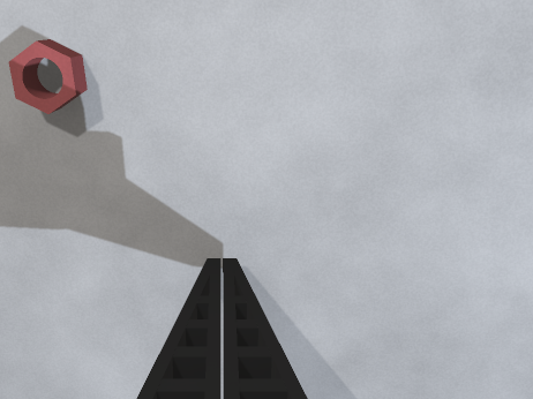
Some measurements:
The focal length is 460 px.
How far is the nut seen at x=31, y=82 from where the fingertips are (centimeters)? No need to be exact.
9 cm.
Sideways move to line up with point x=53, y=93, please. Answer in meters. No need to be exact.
0.05 m left.
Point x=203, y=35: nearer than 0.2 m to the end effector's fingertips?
Yes.
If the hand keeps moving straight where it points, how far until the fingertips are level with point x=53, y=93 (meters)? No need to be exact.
0.01 m.
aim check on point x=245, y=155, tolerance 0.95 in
No.
